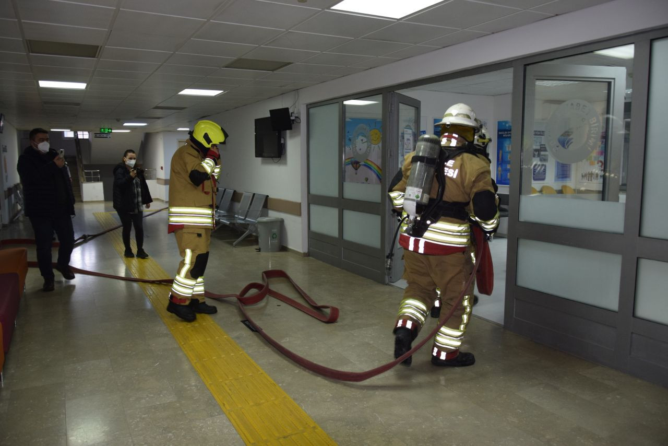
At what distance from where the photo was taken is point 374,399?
2.96 meters

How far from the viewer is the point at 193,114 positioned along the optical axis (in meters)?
11.1

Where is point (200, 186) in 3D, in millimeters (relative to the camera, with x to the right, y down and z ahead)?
(-1193, -329, 4258)

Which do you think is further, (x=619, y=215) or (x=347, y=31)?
(x=347, y=31)

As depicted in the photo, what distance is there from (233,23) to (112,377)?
282 cm

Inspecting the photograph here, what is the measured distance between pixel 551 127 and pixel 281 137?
502cm

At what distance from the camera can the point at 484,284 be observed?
143 inches

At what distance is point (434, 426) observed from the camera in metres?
2.65

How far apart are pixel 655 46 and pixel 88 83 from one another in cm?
662

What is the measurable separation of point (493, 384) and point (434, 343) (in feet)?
1.57

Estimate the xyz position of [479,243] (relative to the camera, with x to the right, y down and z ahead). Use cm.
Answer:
(106, 15, 347)

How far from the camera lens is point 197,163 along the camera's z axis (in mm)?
4180

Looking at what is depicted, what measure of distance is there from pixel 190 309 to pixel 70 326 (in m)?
1.07

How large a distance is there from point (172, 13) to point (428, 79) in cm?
261

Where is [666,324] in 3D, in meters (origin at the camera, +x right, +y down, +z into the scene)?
(2.16, 0.66, 3.09)

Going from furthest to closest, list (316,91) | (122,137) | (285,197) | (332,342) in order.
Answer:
(122,137), (285,197), (316,91), (332,342)

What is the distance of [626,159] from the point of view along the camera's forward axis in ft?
10.8

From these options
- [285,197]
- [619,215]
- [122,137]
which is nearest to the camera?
[619,215]

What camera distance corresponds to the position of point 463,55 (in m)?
4.39

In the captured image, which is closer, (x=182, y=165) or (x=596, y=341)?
(x=596, y=341)

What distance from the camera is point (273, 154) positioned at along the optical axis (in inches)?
319

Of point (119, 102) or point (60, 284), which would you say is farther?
point (119, 102)

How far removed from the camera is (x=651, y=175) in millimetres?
3133
